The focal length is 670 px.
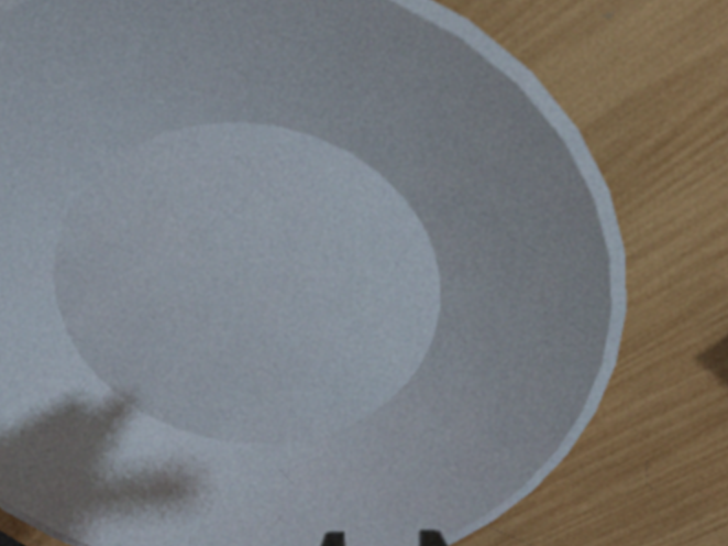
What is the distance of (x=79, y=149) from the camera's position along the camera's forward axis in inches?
5.37

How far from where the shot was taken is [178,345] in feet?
0.55

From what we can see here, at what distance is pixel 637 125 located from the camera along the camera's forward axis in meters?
0.15

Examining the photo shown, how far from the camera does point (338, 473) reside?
18.8 centimetres

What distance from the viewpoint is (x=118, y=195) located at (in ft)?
0.48

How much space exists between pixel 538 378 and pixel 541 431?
14 millimetres

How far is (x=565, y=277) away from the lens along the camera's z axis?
0.14 m

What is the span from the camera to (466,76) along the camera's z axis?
0.389 feet

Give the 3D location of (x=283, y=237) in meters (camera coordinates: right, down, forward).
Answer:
(-0.019, -0.008, 0.153)

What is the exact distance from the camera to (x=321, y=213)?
0.15 m

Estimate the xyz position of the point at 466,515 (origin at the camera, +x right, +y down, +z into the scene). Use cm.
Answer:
(2.7, 6.4, 17.9)

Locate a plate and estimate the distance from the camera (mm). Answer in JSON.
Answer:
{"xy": [231, 261], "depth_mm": 156}

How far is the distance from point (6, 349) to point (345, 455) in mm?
92
